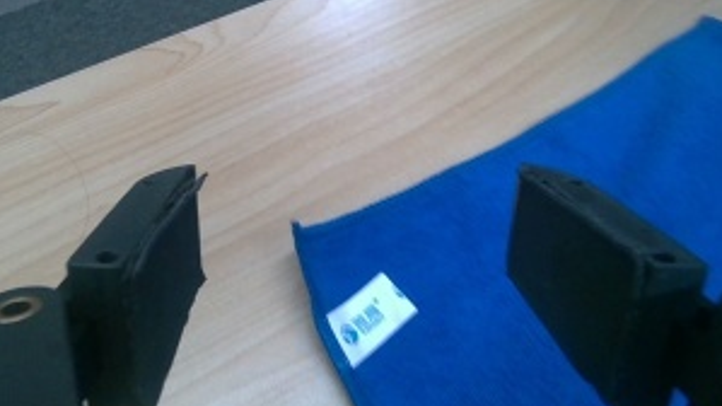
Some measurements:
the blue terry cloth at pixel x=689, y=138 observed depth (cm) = 25
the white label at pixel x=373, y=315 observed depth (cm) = 20
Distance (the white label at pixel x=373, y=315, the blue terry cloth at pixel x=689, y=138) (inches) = 7
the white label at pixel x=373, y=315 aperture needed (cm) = 2
